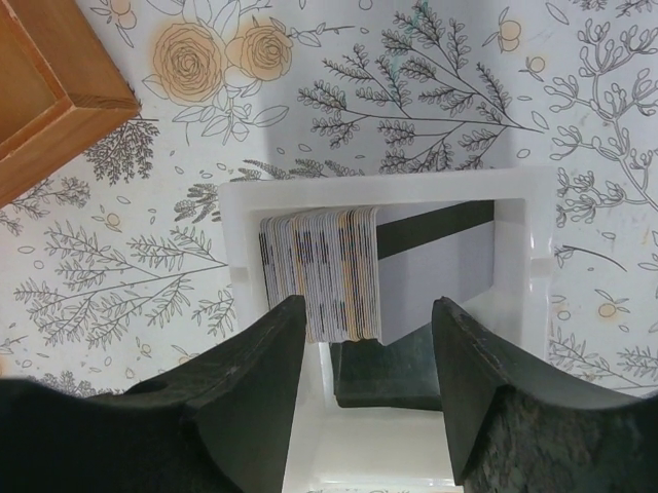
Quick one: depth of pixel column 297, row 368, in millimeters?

Somewhere near 133 mm.

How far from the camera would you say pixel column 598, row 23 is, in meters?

Around 0.191 m.

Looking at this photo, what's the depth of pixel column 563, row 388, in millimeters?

Its depth is about 68 mm.

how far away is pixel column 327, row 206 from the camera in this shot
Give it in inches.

Depth: 6.4 in.

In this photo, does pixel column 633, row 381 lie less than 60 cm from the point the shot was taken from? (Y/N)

Y

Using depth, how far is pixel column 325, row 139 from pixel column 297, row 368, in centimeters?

It comes to 13.4 cm.

